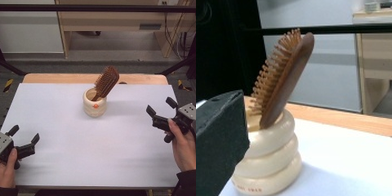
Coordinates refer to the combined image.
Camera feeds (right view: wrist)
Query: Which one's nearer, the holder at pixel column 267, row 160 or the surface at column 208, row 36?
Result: The holder at pixel column 267, row 160
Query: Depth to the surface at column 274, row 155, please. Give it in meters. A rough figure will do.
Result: About 0.33 m
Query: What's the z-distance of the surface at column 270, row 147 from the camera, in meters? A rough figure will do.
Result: About 0.32 m
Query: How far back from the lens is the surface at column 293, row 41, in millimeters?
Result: About 284 mm
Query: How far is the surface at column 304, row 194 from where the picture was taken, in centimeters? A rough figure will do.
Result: About 34 cm
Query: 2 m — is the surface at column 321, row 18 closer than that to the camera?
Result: Yes
